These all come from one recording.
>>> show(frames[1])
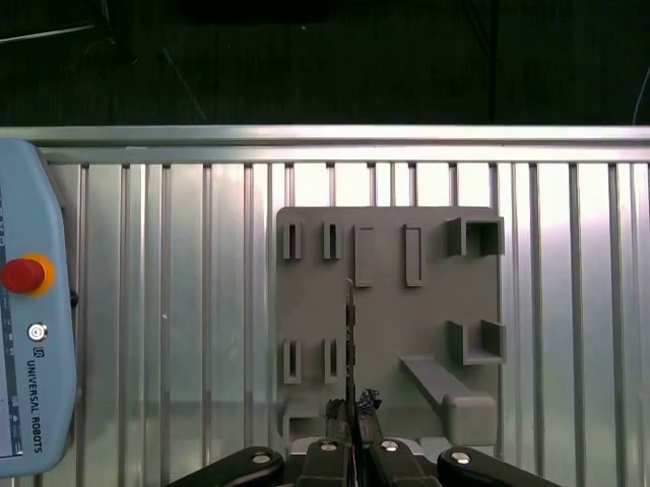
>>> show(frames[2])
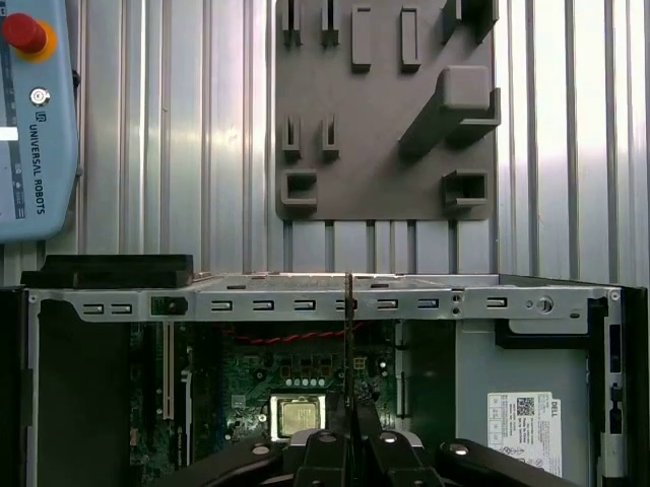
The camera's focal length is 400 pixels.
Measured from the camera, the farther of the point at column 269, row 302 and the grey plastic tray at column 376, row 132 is the grey plastic tray at column 376, row 132.
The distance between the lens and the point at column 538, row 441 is 22.9 cm.
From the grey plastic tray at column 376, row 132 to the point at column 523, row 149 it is 14.4 cm.
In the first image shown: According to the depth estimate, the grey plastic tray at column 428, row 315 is 37.6 cm from the camera.
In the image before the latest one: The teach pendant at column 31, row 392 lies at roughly 34.1 cm from the camera.
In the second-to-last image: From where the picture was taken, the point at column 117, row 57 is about 115.3 cm away.
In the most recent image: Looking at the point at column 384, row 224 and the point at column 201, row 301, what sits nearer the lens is the point at column 201, row 301.
